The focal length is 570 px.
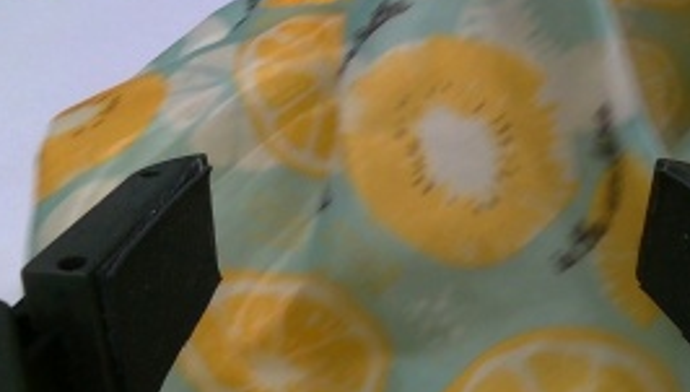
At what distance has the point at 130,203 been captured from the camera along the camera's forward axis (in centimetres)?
7.6

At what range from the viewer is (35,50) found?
0.361 metres

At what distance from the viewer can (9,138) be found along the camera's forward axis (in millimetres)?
305

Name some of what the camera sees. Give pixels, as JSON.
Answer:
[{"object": "cloth", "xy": [465, 138]}]

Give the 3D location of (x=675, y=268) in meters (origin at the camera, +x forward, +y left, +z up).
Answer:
(0.090, -0.055, -0.012)

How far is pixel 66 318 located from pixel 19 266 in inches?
8.54

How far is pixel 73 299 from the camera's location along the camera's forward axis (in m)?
0.061

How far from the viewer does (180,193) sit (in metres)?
0.080

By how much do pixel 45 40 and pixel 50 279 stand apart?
0.361m

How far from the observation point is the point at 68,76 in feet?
1.119

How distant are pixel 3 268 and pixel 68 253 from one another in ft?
0.707

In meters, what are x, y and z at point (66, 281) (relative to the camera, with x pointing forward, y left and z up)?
(0.061, 0.029, -0.009)

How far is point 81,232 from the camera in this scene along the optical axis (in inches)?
2.77

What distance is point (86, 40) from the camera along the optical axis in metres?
0.368
